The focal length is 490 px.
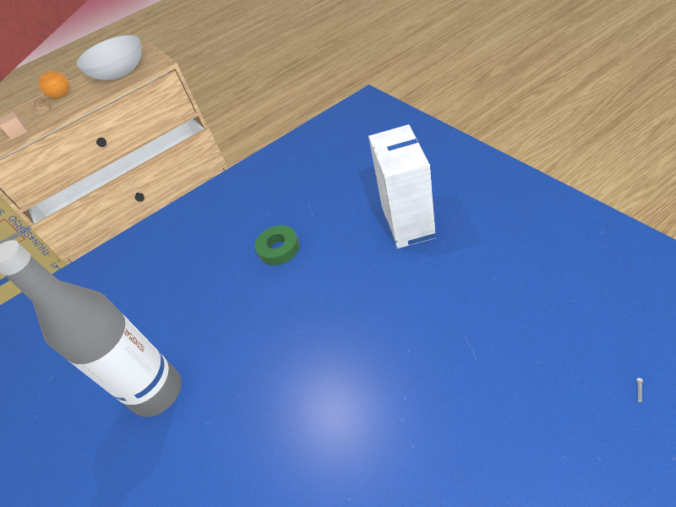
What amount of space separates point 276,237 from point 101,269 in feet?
1.076

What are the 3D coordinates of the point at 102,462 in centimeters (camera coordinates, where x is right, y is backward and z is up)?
(-30.4, -62.8, -27.0)

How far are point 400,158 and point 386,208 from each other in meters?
0.100

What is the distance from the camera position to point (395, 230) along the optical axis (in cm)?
72.9

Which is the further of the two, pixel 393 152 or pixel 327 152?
pixel 327 152

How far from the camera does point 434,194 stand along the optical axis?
2.696 feet

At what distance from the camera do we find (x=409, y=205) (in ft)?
2.289

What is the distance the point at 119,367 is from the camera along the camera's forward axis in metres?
0.571

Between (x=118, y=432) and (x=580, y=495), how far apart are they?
0.563m

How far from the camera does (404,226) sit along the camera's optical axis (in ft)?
2.387

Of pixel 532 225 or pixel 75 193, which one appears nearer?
pixel 532 225

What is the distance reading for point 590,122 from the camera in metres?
2.171

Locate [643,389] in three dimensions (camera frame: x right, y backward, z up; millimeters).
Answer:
(346, -551, -154)

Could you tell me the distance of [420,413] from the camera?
586 millimetres

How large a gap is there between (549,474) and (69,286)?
547 millimetres

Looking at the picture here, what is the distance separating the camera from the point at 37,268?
0.480 metres

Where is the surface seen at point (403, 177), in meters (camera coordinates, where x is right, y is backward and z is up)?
(0.088, -0.658, 0.102)

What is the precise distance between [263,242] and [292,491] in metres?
0.386

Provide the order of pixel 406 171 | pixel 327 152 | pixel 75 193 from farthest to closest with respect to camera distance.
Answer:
pixel 75 193 → pixel 327 152 → pixel 406 171

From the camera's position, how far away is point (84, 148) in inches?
55.87

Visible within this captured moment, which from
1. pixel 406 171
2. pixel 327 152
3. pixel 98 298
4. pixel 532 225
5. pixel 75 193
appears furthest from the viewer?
pixel 75 193

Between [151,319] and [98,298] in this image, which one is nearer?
[98,298]

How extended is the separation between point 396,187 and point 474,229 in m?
0.166
